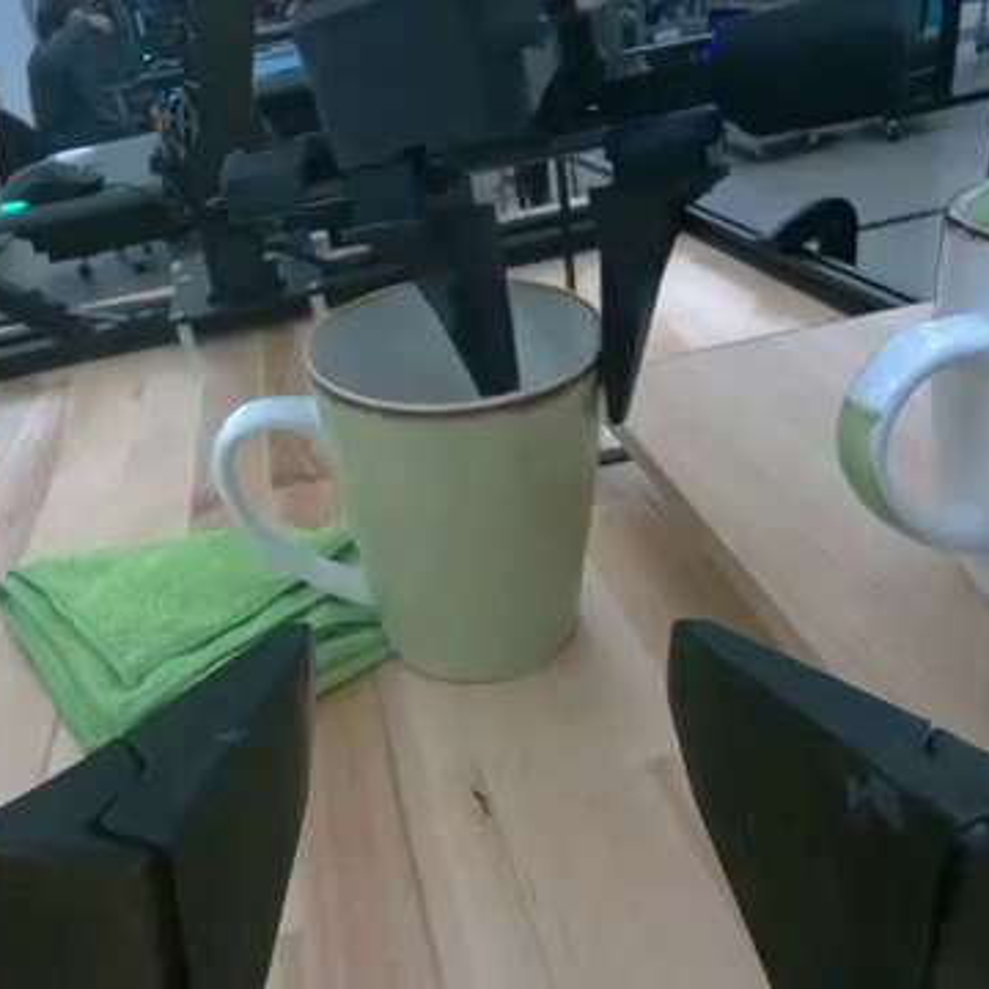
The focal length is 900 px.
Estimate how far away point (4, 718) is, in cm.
34.8
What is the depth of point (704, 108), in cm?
22.2
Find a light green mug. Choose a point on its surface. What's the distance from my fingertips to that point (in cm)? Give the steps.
Where the fingertips would meet: at (493, 650), depth ≈ 10.9 cm
Light green mug: at (462, 468), depth ≈ 25.9 cm
Ahead = object depth - fingertip depth = 25.9 - 10.9 = 15.0 cm
Right of the fingertips ≈ 0.6 cm
Down from the fingertips ≈ -2.7 cm
Straight-line distance = √(ahead² + right² + down²) = √(15.0² + 0.6² + (-2.7)²) = 15.3 cm
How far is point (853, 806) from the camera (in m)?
0.070
